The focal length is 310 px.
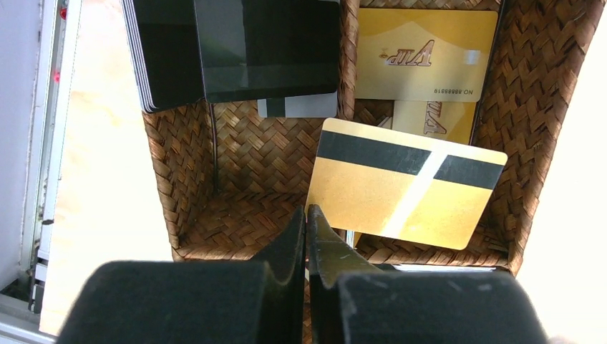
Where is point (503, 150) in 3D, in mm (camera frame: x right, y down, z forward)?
(118, -13, 186)

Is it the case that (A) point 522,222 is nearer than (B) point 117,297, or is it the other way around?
(B) point 117,297

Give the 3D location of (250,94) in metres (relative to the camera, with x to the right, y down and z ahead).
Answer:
(-0.034, -0.045, 0.178)

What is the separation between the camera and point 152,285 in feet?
0.106

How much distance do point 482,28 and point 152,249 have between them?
301 millimetres

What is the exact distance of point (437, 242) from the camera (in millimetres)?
152

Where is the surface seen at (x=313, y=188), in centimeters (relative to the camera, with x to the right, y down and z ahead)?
(0.2, 0.8, 14.6)

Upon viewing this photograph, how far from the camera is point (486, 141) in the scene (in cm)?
20.6

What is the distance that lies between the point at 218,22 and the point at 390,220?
0.437ft

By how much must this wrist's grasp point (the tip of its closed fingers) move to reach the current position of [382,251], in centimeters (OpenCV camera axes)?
(4.1, 2.5, 2.1)

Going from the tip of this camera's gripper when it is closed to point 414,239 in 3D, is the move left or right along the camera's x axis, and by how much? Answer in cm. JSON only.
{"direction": "right", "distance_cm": 5.2}

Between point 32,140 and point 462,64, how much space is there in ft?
1.194

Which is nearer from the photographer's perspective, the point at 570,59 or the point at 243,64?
the point at 570,59

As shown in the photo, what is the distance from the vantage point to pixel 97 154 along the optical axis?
0.237m

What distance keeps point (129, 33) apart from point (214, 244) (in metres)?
0.115

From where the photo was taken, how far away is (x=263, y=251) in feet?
0.291

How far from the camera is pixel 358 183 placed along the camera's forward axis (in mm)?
144

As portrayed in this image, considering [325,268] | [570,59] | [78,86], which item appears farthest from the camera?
[78,86]

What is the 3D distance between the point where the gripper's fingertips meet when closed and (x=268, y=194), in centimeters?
9.4

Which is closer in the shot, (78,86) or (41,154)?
(78,86)

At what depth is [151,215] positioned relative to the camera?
0.835ft

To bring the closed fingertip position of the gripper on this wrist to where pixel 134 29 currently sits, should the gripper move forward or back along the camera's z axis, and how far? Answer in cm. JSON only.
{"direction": "back", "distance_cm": 2.1}

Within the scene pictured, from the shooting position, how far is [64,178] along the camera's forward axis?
0.246 metres

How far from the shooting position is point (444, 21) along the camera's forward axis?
0.190 metres

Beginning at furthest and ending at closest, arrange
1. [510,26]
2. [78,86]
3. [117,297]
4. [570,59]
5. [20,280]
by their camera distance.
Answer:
[20,280] > [78,86] > [510,26] > [570,59] > [117,297]

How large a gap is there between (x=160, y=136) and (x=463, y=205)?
152mm

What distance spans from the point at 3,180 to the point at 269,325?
1.152 ft
